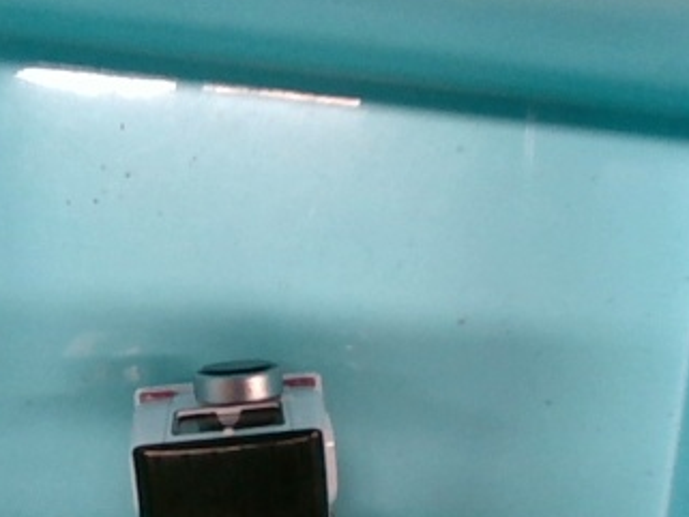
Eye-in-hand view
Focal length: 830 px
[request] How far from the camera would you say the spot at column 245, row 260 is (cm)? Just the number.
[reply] 23.2
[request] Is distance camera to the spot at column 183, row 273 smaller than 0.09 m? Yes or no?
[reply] No
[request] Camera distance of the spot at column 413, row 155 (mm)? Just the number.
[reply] 237
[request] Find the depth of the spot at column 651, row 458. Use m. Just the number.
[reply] 0.252
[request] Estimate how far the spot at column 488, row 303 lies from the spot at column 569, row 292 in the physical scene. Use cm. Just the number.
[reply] 2.5
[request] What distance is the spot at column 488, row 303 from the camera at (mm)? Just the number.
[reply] 242
